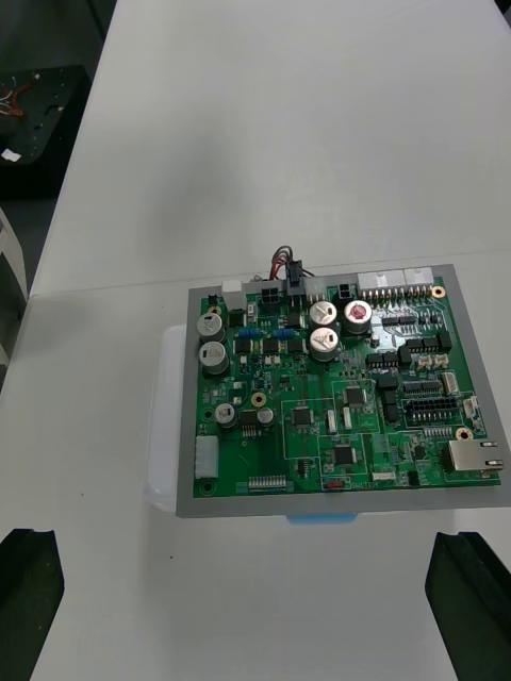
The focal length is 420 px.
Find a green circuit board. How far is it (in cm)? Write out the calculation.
Pixel: (340, 424)
Edge pixels: (198, 396), (472, 381)
Span in pixels = √((472 - 198)² + (396 - 381)²) = 274 px
True span ≈ 17.1 cm
Distance = focal length × true span / span in pixels = 420 × 17.1 / 274 = 26.2 cm
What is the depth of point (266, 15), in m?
0.803
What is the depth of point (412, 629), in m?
0.320
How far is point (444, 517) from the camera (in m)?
0.355
